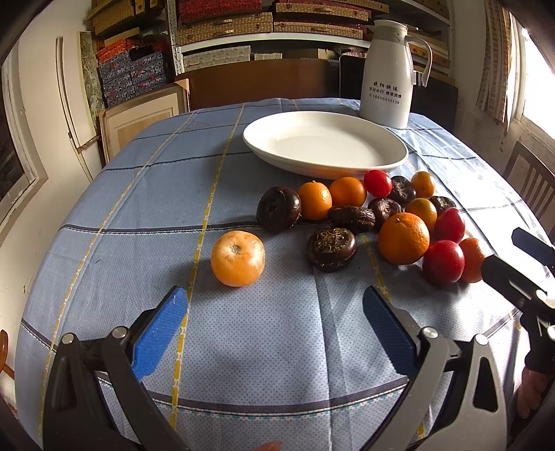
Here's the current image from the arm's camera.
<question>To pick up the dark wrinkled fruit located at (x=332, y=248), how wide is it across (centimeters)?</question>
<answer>That'd be about 3.9cm.</answer>
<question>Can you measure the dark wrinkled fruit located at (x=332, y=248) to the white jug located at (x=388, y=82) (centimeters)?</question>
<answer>I get 47.4cm.</answer>
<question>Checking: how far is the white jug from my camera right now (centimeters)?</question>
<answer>That's 36.4cm.</answer>
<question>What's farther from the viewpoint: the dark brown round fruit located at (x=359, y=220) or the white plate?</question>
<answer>I think the white plate.</answer>
